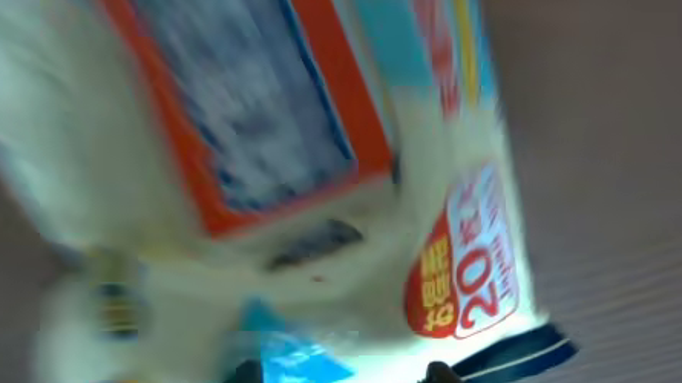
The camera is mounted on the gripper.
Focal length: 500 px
| the spot at (601, 339) camera range | 6.3 inches |
| the spot at (668, 284) z distance from camera | 6.1 inches |
| the spot at (624, 290) distance from the spot at (601, 339) | 0.7 inches |
| distance camera to the spot at (624, 290) | 6.1 inches |
| distance from camera to the spot at (676, 109) | 5.5 inches |
| the spot at (662, 313) vs the spot at (28, 302) closest | the spot at (28, 302) |
| the spot at (520, 160) range from camera | 5.5 inches |
